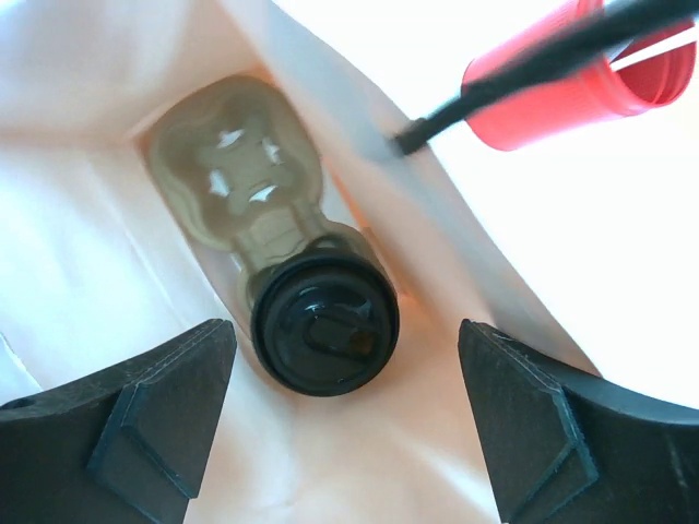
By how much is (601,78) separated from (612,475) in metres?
0.306

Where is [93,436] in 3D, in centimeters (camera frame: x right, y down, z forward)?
(-4.2, 2.9, 7.0)

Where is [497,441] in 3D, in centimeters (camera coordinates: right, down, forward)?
(4.0, 4.8, 11.4)

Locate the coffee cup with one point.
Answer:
[324,328]

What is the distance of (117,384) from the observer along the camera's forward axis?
8.7 centimetres

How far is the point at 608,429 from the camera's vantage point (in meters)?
0.066

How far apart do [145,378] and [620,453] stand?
0.088 m

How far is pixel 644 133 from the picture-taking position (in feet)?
1.633

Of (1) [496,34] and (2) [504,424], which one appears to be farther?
(1) [496,34]

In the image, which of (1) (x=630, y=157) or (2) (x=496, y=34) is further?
(1) (x=630, y=157)

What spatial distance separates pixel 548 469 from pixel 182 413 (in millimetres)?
84

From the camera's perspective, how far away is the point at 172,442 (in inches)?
3.95

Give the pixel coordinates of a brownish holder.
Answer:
(235, 175)

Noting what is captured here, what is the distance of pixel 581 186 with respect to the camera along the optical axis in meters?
0.489

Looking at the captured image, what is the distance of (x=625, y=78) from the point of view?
0.358 metres

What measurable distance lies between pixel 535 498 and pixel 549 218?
17.06 inches

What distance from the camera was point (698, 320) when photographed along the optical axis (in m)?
0.508

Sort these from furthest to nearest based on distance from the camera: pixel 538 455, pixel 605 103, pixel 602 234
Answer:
pixel 602 234, pixel 605 103, pixel 538 455

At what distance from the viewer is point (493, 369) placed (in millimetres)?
117
